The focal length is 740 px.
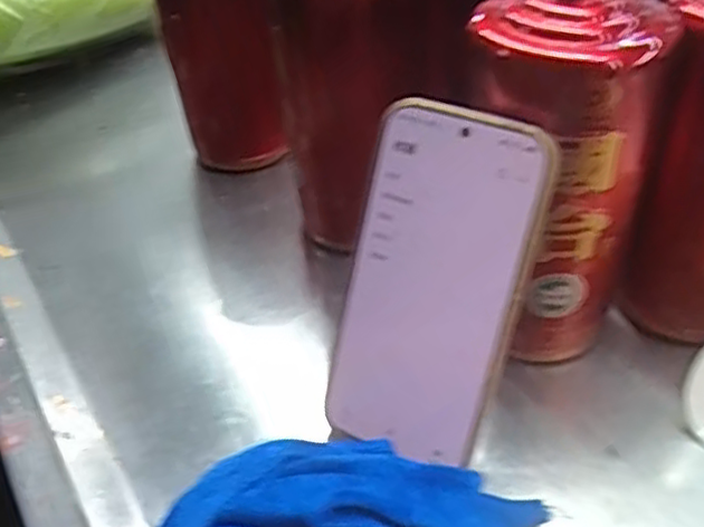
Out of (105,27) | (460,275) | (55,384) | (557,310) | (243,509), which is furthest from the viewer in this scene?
(105,27)

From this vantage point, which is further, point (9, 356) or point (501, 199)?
point (9, 356)

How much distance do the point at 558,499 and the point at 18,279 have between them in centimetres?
33.6

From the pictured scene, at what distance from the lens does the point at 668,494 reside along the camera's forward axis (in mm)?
322

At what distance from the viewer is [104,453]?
36.1cm

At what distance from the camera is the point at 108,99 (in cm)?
66.6

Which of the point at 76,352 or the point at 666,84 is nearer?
the point at 666,84

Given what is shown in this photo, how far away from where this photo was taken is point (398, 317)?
1.072 feet

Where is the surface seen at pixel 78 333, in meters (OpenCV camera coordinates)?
(-0.156, 0.040, 0.421)

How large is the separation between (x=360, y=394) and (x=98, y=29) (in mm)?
470

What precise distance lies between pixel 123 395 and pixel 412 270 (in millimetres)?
174

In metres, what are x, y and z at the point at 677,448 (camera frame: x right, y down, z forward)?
(0.148, 0.084, 0.337)

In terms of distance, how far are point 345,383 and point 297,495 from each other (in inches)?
2.85

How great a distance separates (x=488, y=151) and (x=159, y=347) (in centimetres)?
22.2

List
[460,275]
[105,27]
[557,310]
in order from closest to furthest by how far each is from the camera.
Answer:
[460,275], [557,310], [105,27]

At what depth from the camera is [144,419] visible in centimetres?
37.6

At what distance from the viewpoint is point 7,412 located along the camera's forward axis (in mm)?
376

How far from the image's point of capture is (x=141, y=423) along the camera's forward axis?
1.226 ft

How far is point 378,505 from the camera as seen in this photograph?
28.2cm

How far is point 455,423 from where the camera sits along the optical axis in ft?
1.05

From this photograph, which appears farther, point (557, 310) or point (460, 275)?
point (557, 310)

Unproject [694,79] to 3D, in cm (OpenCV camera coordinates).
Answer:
(13.8, -7.4, 29.9)

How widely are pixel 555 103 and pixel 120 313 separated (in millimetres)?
276
